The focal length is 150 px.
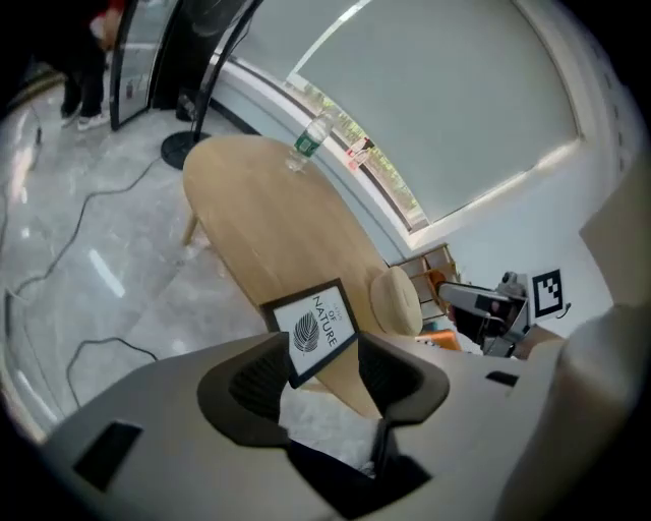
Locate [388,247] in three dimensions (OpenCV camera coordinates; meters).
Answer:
(0.632, -0.102, 1.548)

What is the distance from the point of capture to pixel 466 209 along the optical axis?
1214 mm

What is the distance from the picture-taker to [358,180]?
1.180 meters

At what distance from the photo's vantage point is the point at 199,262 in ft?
2.058

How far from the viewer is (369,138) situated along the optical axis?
1105 millimetres

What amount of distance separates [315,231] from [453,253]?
1.666m

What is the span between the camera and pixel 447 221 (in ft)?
4.468

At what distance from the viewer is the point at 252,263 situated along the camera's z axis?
282 mm

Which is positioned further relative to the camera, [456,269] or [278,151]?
[456,269]

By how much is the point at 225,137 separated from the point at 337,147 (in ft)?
3.754

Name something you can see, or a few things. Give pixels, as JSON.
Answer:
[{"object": "water bottle", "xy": [307, 143]}]

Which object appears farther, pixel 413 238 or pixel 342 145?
pixel 413 238

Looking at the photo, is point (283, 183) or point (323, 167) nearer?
point (283, 183)

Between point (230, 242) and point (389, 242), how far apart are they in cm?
148.2

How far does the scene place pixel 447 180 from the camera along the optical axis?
1.125 meters

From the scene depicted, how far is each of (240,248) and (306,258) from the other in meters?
0.156

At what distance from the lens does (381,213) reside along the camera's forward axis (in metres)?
1.301

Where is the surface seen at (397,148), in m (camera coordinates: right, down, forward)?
(0.600, -0.946, 1.100)
